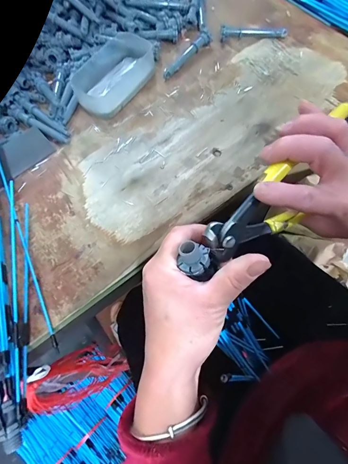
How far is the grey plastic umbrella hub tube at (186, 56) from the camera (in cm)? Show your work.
Edges: (209, 33), (164, 79)
Physical size ≈ 9.0 cm
Apparent size = √((209 − 164)² + (79 − 33)²) = 64 px
Focal length ≈ 290 px
Distance from the camera = focal length × physical size ÷ apparent size = 290 × 9.0 ÷ 64 = 40.8 cm
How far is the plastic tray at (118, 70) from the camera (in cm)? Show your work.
Edges: (82, 107), (149, 41)
Physical size ≈ 12.8 cm
Apparent size = √((149 − 82)² + (107 − 41)²) = 94 px
Distance from the camera = focal length × physical size ÷ apparent size = 290 × 12.8 ÷ 94 = 39.5 cm
